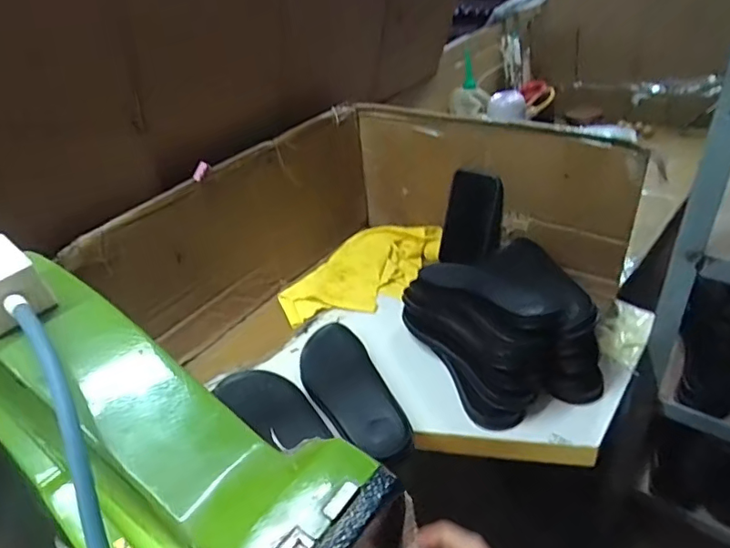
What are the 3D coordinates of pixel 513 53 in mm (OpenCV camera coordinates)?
(435, -645, 1529)

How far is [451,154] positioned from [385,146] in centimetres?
14.4

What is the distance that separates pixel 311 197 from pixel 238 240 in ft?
0.601

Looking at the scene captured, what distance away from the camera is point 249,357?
0.783 meters

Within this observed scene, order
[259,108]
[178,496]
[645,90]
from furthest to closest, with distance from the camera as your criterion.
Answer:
[645,90]
[259,108]
[178,496]

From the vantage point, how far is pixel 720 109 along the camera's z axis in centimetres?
61.5

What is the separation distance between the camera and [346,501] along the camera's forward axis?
0.638ft

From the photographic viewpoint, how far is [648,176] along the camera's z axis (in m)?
0.732

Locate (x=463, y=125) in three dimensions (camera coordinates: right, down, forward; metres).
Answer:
(0.159, -0.239, 0.842)

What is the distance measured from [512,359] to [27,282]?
0.477m

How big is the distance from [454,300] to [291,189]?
0.381 m

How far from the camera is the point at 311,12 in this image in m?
1.007

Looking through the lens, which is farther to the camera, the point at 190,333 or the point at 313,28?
the point at 313,28

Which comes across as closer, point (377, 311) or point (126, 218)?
point (126, 218)

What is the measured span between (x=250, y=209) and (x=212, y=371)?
262mm

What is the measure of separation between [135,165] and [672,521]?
99.1 cm

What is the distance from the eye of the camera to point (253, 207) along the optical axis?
84.7 cm

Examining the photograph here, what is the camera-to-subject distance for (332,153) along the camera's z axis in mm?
957

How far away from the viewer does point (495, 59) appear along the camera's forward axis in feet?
5.123

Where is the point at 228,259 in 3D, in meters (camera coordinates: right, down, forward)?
(-0.217, -0.022, 0.828)

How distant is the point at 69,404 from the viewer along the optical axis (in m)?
0.240

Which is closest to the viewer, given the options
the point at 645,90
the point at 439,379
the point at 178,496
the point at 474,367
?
the point at 178,496
